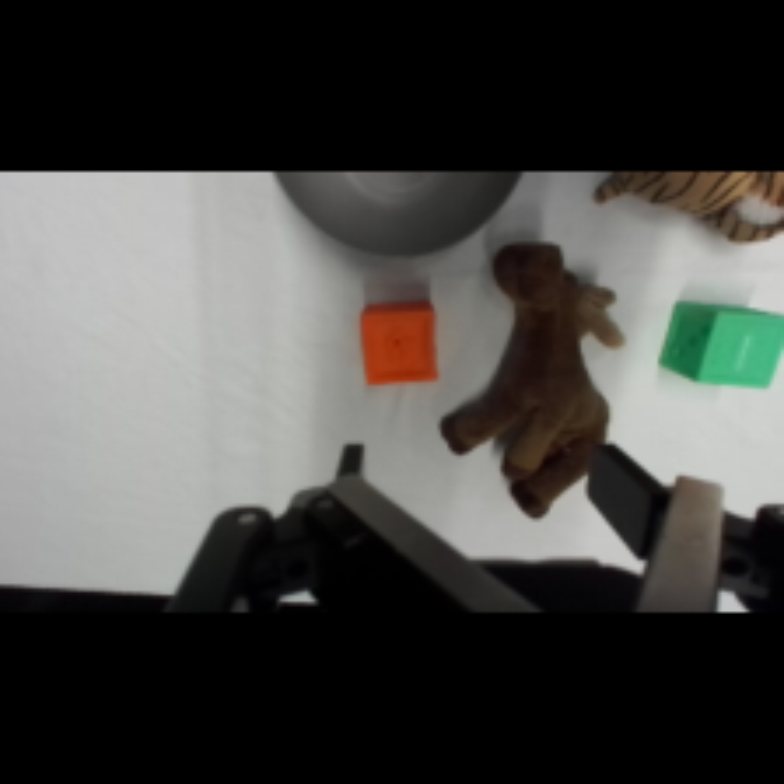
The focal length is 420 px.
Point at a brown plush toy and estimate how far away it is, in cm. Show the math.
Pixel: (544, 397)
Opposite edges: (508, 478), (572, 278)
Size in pixels = sqrt((572 - 508)^2 + (478 - 278)^2) = 210 px
Physical size ≈ 16.6 cm
Depth = focal length * physical size / size in pixels = 420 * 16.6 / 210 = 33.2 cm
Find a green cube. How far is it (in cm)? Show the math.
Pixel: (705, 344)
Opposite edges: (718, 381), (728, 308)
Size in pixels = sqrt((728 - 718)^2 + (381 - 308)^2) = 74 px
Physical size ≈ 5.5 cm
Depth = focal length * physical size / size in pixels = 420 * 5.5 / 74 = 31.2 cm
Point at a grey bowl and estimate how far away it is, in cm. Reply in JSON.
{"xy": [386, 215], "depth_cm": 32.7}
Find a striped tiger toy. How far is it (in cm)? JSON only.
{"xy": [743, 204], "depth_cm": 28.4}
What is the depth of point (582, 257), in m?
0.344
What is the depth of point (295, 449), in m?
0.404
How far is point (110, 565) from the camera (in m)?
0.450
